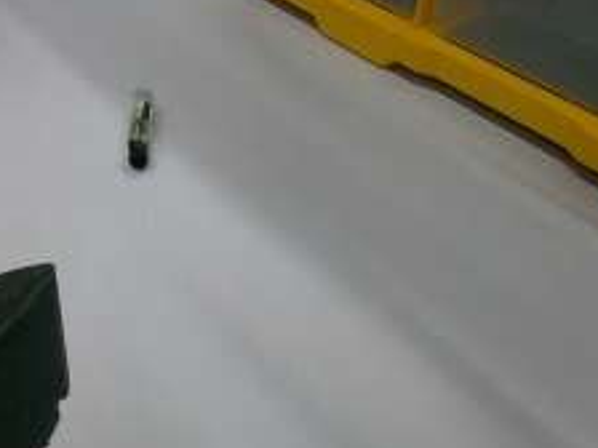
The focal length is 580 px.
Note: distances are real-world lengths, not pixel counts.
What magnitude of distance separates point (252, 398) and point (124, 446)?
3.8 cm

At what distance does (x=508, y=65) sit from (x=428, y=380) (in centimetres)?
17.0

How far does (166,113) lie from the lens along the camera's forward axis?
278 mm

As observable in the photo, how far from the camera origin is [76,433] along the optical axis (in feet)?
0.518

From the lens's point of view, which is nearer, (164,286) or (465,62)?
(164,286)

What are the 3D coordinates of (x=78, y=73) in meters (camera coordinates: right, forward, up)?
(-0.113, 0.299, 0.077)

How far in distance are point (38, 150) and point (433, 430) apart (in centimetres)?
19.5

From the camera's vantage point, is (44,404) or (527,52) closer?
(44,404)

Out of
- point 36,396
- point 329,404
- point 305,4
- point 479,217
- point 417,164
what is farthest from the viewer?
point 305,4

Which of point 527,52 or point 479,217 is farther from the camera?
point 527,52

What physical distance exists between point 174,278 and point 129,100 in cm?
12.0

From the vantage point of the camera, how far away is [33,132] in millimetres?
259

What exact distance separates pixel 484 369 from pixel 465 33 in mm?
178

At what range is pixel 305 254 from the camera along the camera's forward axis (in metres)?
0.217

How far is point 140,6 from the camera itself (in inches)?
14.31

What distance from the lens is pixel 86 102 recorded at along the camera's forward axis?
0.279 m

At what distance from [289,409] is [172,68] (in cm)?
20.7

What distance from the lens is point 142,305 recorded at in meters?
0.192

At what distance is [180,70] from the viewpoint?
309 mm

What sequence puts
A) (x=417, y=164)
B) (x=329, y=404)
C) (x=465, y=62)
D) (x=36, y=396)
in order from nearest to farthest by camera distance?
(x=36, y=396)
(x=329, y=404)
(x=417, y=164)
(x=465, y=62)

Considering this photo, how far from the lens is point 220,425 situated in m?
0.163

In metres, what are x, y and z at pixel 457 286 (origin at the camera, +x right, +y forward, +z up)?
(0.058, 0.211, -0.023)

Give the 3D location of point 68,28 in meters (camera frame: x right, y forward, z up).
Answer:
(-0.132, 0.334, 0.112)
